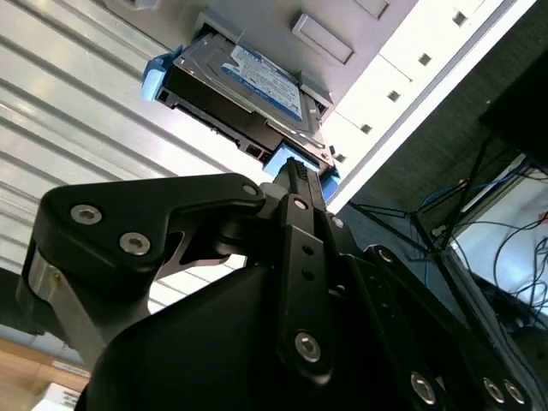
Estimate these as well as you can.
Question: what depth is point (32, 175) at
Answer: I'd say 37.0 centimeters.

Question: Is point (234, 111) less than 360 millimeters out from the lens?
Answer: Yes

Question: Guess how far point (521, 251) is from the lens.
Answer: About 129.6 centimeters from the camera.

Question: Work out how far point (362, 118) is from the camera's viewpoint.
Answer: It's roughly 33.5 centimeters from the lens.

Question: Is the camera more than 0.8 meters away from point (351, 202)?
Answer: Yes

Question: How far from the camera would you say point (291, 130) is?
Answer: I'd estimate 18.8 centimeters.

